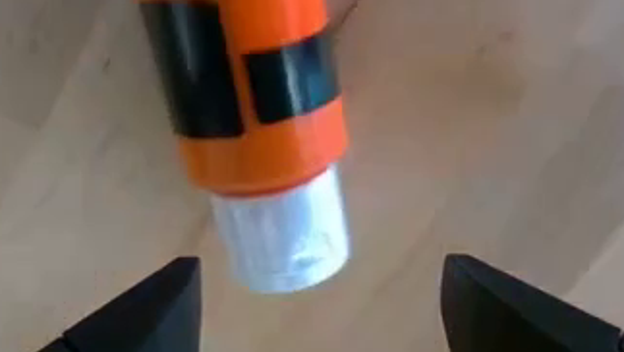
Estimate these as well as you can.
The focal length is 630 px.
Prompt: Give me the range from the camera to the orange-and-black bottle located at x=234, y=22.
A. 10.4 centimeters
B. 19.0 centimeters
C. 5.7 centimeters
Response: A

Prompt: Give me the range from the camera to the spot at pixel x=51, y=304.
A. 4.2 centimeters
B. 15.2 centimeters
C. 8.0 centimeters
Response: B

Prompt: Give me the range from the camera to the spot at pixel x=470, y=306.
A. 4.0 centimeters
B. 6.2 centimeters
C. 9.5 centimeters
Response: C

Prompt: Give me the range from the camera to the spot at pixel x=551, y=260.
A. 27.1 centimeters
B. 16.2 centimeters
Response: B

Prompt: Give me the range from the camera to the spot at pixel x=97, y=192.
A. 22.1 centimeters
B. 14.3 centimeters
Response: B

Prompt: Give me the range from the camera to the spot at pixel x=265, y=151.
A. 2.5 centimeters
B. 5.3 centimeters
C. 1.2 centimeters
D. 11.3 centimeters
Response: D

